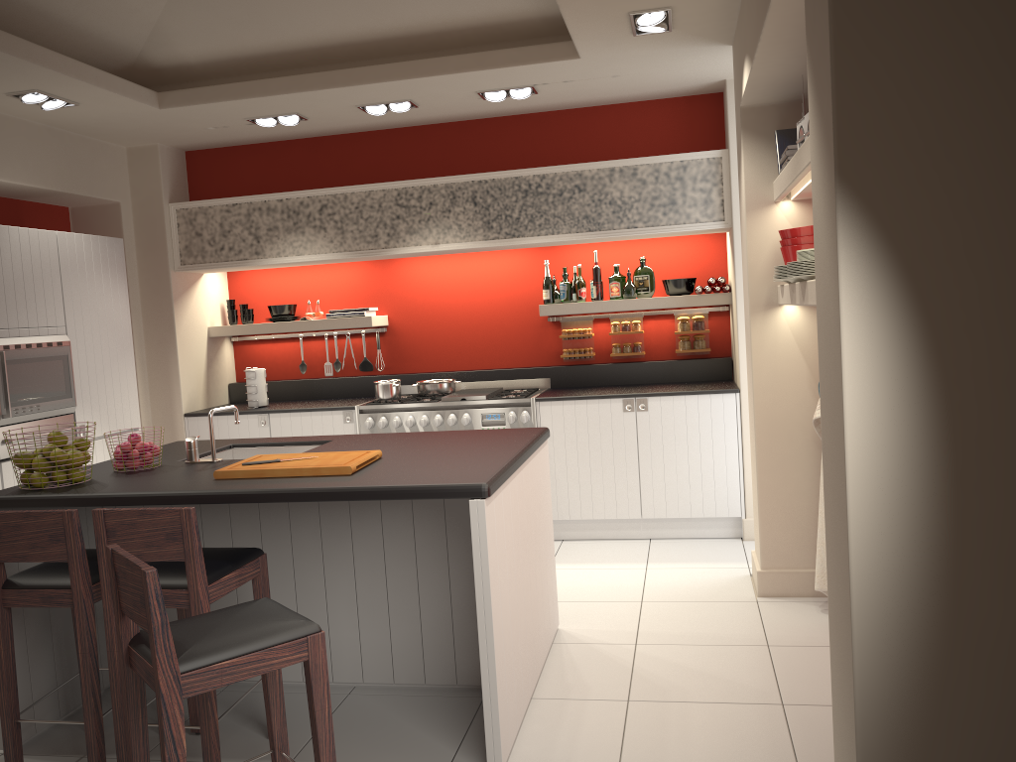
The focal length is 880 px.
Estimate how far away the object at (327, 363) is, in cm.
716.3
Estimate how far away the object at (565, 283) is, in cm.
646.8
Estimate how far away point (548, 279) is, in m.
6.47
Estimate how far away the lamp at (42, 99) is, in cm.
506.3
